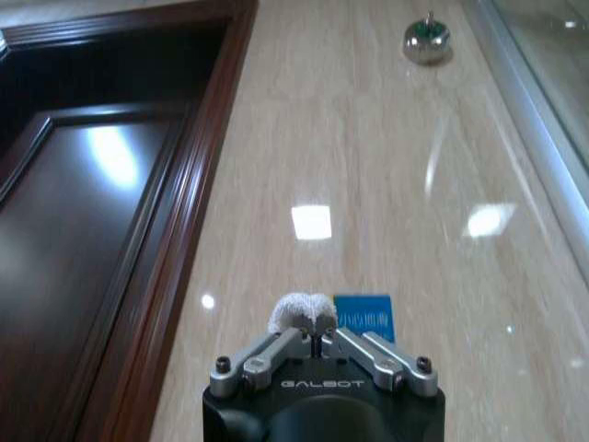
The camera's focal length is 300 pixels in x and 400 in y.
- ok so point (548, 279) and point (53, 299), which one is further away from the camera in this shot
= point (53, 299)
- In this picture, how far from the camera is point (399, 227)? Report lengths in inches.
= 16.7
- depth from camera for point (50, 86)
Report lengths in inches.
= 35.4
- What's the distance from my viewpoint to point (284, 123)? Report lengths in inches.
= 22.2
- Give the depth of point (89, 257) relative to the camera. Report lengths in inches.
= 23.6
- From this vantage point, how far off is point (375, 23)? Report lengths in inches.
= 27.3
